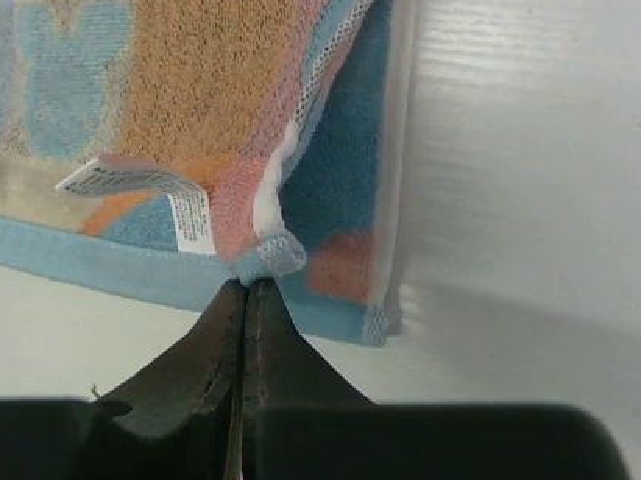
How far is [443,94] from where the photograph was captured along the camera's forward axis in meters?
0.166

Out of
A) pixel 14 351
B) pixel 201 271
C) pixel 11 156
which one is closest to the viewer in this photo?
pixel 201 271

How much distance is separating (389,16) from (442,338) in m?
0.091

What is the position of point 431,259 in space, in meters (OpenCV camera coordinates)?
(0.030, 0.005, 0.175)

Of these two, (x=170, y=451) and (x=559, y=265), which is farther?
(x=559, y=265)

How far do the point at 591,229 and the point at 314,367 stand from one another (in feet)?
0.317

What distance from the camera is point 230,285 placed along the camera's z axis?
13.4cm

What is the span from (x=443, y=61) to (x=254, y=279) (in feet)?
0.257

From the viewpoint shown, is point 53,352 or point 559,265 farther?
point 53,352

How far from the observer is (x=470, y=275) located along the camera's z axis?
171mm

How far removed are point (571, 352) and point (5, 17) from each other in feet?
0.749

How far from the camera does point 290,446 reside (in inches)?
1.28

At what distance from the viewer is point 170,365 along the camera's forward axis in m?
0.090

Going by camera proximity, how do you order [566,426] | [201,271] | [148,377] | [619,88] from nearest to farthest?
[566,426] < [148,377] < [619,88] < [201,271]

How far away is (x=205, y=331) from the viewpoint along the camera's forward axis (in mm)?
105

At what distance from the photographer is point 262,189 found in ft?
0.520

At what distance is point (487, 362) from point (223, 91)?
0.362ft

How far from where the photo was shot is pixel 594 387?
0.162 metres

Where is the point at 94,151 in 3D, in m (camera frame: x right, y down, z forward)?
(-0.080, -0.031, 0.209)

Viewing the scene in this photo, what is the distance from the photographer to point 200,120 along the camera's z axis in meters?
0.191

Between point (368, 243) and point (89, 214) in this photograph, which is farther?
point (89, 214)

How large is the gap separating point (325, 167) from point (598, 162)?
7.1 centimetres

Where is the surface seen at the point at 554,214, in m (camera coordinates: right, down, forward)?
(0.059, -0.007, 0.160)
